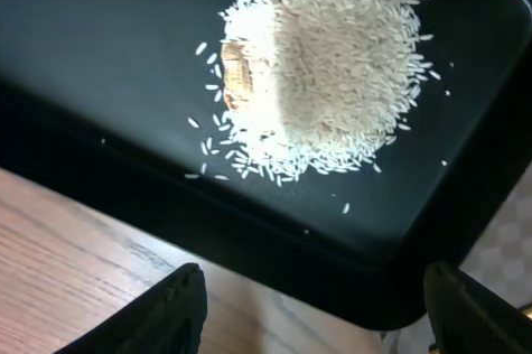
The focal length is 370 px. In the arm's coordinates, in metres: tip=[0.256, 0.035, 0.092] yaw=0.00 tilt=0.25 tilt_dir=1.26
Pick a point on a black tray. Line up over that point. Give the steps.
Black tray: at (64, 42)
Where the gripper would land: (296, 176)
Error right in the picture ≈ -0.110 m
Error up in the picture ≈ 0.067 m
Picture right, in the arm's axes = (cos(yaw), sin(yaw)) = (cos(0.00), sin(0.00)) = (1.000, 0.000)
Picture up, in the arm's axes = (-sin(yaw), cos(yaw)) = (0.000, 1.000)
Move = error right × picture right + error up × picture up = -0.110 × (1.000, 0.000) + 0.067 × (0.000, 1.000) = (-0.110, 0.067) m
Target = tip + move = (0.256, 0.035) + (-0.110, 0.067) = (0.146, 0.102) m
Distance to move = √((-0.110)² + 0.067²) = 0.129 m
Lined up to begin with (within 0.02 m)? 0.129 ≥ 0.02, so no
